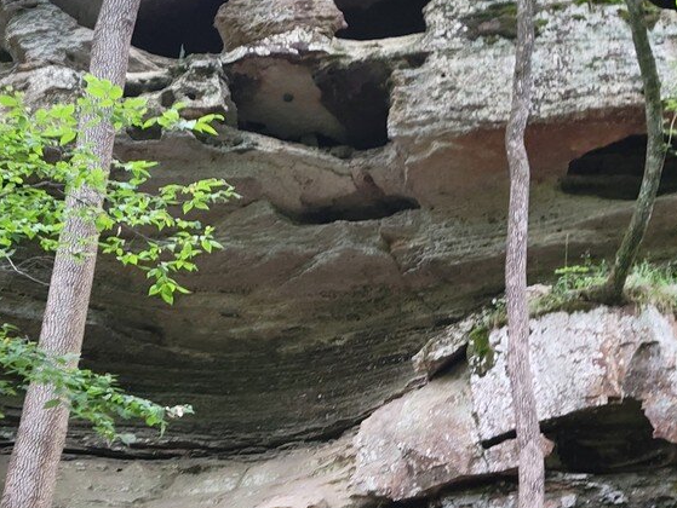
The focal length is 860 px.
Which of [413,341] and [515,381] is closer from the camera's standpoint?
[515,381]

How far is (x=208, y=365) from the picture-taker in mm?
15105

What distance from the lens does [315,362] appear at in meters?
14.7

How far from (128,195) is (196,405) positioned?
963 cm

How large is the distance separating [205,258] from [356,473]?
5.06 metres

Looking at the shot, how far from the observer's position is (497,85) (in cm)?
1217

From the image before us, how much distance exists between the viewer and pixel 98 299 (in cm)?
1435

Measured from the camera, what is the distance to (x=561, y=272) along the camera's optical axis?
10.1 m

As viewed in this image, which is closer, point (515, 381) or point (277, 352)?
point (515, 381)

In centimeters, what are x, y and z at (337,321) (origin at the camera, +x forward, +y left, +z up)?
(1449, 1, -115)

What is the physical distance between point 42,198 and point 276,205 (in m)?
8.49

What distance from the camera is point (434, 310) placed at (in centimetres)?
1389

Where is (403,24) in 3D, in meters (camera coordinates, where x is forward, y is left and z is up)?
(15.73, -1.19, 4.06)

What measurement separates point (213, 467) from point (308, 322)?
290 centimetres

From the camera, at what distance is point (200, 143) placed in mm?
13102

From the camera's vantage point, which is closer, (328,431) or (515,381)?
(515,381)

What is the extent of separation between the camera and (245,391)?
15.0 meters

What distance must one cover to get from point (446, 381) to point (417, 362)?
70cm

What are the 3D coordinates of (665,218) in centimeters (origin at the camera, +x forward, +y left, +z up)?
(1246, -482, 53)

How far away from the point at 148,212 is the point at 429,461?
5.01 meters

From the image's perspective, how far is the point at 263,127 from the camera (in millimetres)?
14457
